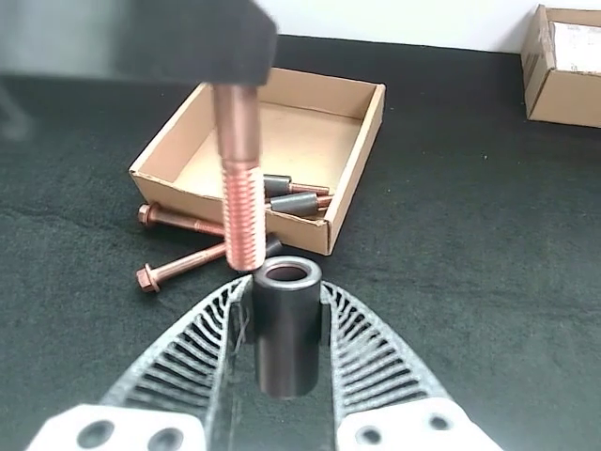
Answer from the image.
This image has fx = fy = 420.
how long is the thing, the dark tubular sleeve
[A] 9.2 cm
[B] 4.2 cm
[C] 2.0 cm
B
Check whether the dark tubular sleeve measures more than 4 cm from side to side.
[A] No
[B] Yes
A
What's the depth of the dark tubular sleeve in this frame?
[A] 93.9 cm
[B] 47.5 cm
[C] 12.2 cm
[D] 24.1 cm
C
